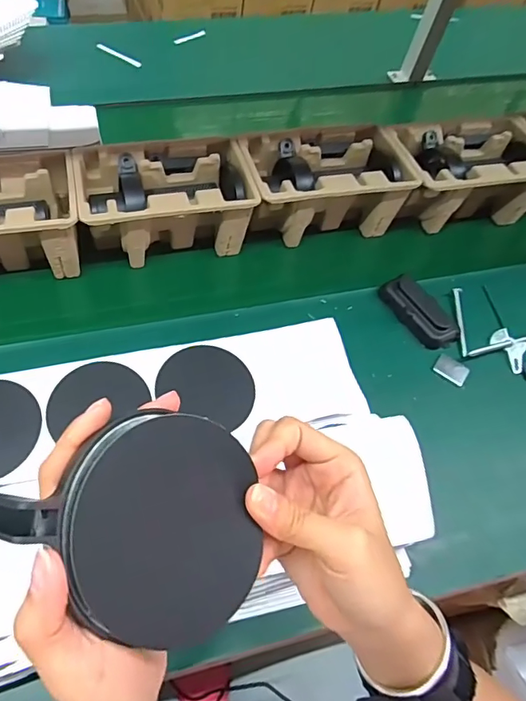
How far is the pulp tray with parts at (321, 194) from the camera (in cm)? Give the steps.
Opposite edges: (259, 192), (420, 175)
Physical size ≈ 23.7 cm
Size in the image = √((420 − 259)² + (192 − 175)²) = 162 px
Focal length ≈ 480 px
Depth = focal length × physical size ÷ size in the image = 480 × 23.7 ÷ 162 = 70.2 cm
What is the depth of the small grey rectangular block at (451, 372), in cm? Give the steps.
Opposite edges: (436, 361), (467, 379)
Physical size ≈ 4.4 cm
Size in the image = √((467 − 436)² + (379 − 361)²) = 36 px
Depth = focal length × physical size ÷ size in the image = 480 × 4.4 ÷ 36 = 58.7 cm
